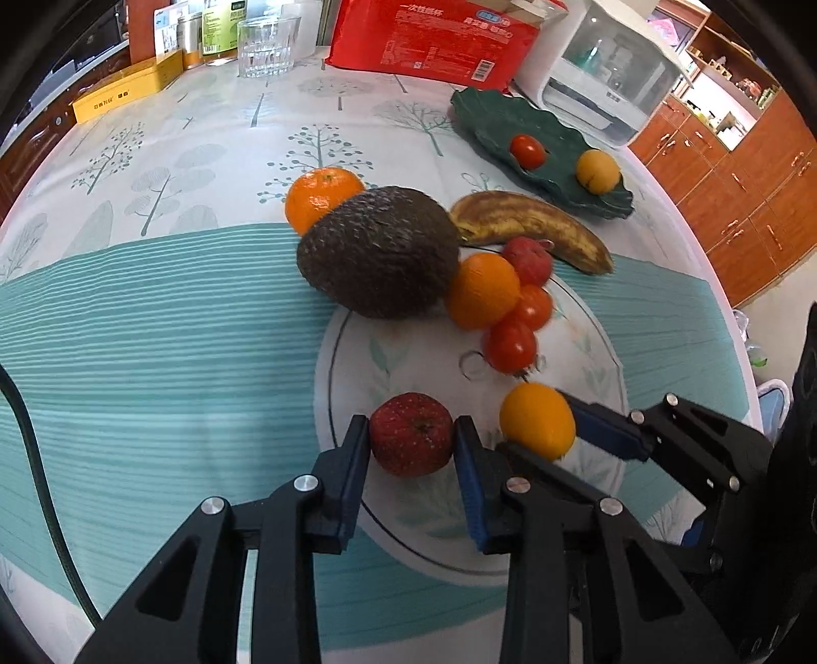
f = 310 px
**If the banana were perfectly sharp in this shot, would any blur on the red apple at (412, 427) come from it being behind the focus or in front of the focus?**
In front of the focus

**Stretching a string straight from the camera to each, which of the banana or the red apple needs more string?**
The banana

